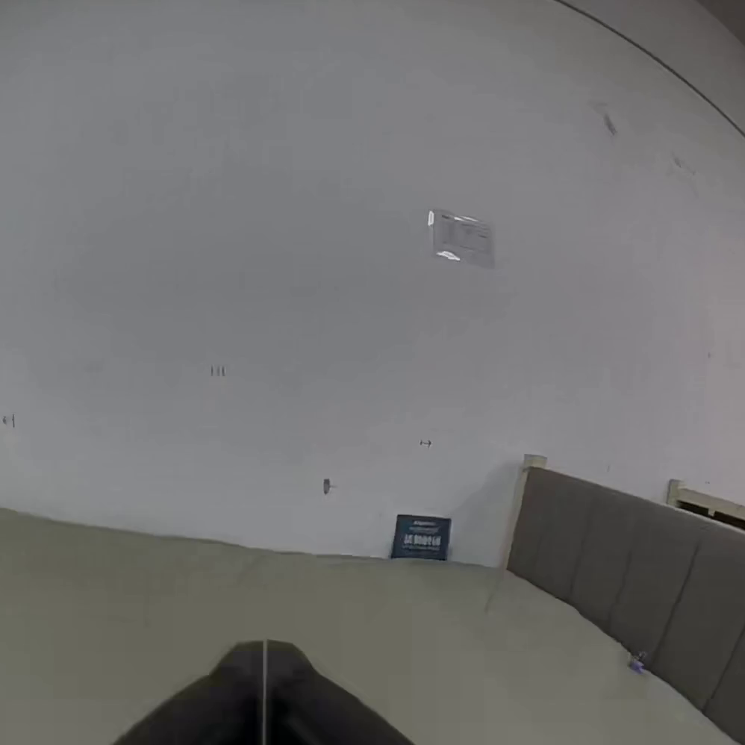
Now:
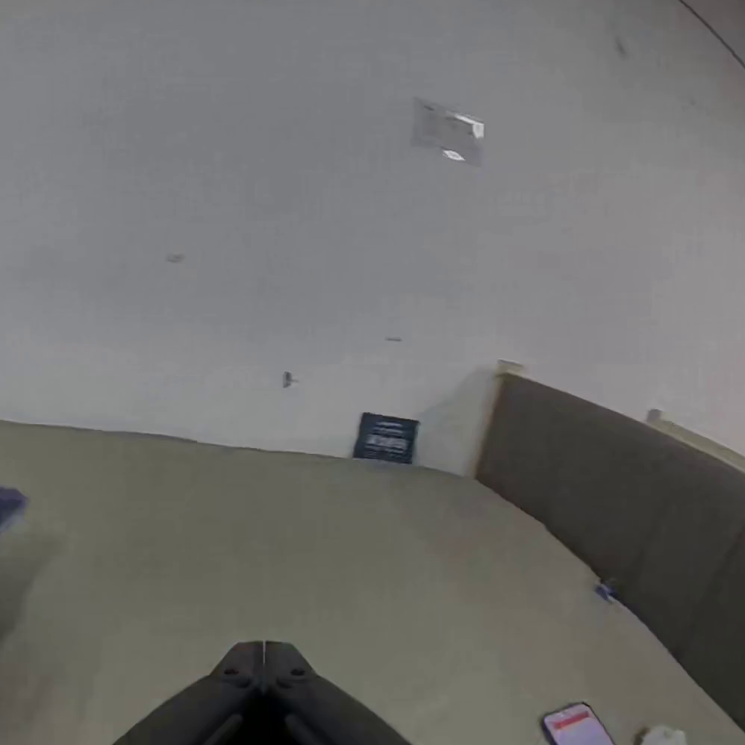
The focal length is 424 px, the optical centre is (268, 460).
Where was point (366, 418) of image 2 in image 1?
[401, 519]
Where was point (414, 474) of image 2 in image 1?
[449, 569]
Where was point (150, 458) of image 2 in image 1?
[198, 563]
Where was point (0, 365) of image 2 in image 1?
[45, 464]
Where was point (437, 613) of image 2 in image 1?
[485, 701]
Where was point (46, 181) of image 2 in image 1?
[92, 289]
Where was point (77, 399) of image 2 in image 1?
[121, 502]
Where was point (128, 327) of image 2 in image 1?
[173, 435]
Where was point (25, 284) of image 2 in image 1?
[71, 387]
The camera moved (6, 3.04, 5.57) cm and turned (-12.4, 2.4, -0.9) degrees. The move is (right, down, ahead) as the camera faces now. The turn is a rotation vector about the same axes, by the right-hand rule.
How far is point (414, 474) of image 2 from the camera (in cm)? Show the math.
In image 1: (449, 569)
Lens distortion: too large to triangulate
Estimated depth: about 108.1 cm
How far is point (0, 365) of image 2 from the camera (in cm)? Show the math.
In image 1: (45, 464)
Lens distortion: too large to triangulate
Estimated depth: about 105.0 cm
